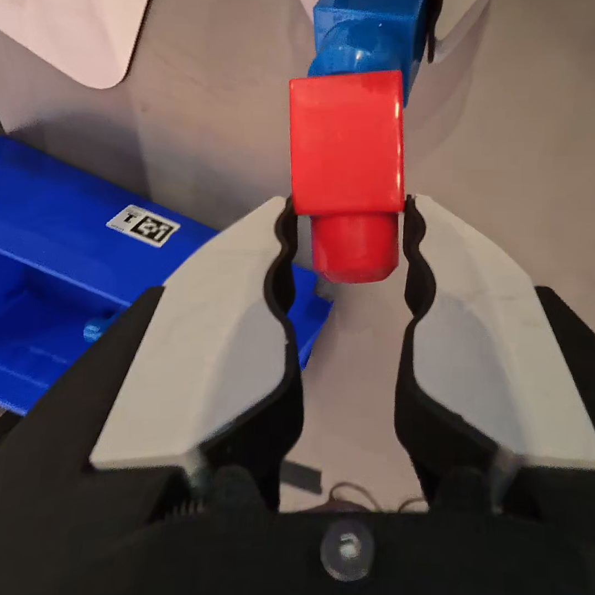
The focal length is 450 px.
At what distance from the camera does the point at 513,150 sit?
0.236 metres

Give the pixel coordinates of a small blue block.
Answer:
(96,329)

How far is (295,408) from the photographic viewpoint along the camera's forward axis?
0.253 feet

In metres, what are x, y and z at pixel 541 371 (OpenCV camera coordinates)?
(0.041, 0.012, 0.072)

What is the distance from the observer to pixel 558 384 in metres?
0.070

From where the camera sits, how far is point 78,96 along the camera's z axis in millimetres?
311

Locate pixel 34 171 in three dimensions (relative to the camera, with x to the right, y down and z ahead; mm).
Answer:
(-184, -95, 337)

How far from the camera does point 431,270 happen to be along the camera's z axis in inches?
3.68

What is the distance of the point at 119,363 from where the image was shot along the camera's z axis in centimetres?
8.2

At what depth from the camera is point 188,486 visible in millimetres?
69

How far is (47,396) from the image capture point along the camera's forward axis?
78 mm

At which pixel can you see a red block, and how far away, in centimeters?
(344, 145), 11.6 centimeters
